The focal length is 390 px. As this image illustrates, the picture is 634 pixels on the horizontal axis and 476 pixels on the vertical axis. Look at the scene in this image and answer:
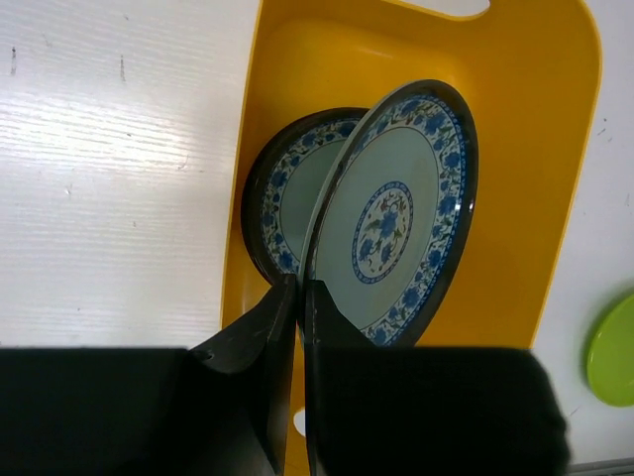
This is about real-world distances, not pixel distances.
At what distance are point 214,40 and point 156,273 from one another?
6.98 inches

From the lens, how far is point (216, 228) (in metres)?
0.305

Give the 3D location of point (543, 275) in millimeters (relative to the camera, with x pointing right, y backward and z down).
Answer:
(155, -264, 23)

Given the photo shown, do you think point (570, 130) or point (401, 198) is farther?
point (570, 130)

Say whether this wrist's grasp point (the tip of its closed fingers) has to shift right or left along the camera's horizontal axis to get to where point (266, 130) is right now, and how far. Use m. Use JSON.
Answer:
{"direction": "left", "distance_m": 0.032}

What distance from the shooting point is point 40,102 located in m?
0.256

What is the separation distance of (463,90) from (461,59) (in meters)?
0.027

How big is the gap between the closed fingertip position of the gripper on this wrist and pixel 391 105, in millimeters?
80

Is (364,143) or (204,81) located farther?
(204,81)

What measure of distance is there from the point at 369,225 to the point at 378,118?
5.0cm

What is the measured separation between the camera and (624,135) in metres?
0.389

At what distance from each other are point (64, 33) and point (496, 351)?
0.317m

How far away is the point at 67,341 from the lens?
296 mm

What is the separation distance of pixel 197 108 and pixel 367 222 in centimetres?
17.4

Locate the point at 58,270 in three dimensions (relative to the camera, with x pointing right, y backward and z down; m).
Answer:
(-0.189, -0.282, 0.021)

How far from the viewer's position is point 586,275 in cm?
41.9

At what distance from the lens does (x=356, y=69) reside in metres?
0.302

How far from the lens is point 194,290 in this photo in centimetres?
31.2

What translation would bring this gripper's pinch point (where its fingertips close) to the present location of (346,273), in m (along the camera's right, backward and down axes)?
(0.019, -0.030, -0.002)

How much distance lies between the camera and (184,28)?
0.268 meters

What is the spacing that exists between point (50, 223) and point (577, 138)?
361 mm

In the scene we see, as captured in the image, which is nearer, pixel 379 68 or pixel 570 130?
pixel 570 130

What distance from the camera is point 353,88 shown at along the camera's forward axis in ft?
1.002

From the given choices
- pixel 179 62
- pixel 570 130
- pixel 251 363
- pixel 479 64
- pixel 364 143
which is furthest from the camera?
pixel 479 64

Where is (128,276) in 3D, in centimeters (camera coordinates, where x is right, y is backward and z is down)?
(-14.4, -29.6, 2.6)

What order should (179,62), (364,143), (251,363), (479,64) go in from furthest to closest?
(479,64)
(179,62)
(364,143)
(251,363)

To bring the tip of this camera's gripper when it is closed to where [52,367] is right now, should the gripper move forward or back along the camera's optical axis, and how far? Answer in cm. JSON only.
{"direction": "back", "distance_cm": 11.6}
